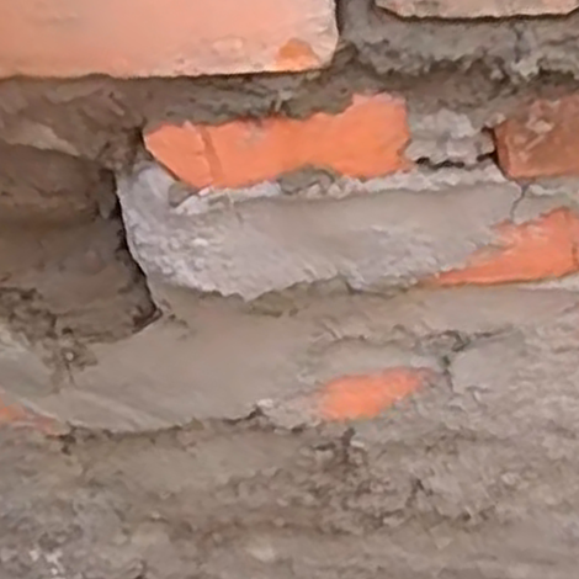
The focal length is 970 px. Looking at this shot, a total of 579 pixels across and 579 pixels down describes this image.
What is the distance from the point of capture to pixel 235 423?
529 mm

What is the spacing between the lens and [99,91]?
396 millimetres

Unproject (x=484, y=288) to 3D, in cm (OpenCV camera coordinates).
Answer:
(9.2, 0.0, 45.6)

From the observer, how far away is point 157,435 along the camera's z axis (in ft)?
1.78

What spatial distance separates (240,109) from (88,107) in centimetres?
6.3

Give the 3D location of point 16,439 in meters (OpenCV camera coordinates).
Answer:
(-0.150, 0.083, 0.537)

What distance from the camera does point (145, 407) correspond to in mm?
514

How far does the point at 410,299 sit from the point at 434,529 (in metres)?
0.18

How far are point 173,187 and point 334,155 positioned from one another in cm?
7.0

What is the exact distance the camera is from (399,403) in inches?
20.04

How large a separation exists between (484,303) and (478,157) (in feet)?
0.28

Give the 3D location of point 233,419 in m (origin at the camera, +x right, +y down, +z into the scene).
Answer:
(-0.030, 0.070, 0.521)

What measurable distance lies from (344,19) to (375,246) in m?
0.11

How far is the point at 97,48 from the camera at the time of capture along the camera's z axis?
1.253 ft

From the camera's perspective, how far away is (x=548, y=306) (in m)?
0.47

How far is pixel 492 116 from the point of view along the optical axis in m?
0.38

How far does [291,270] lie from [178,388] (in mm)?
106

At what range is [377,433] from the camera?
52.0cm
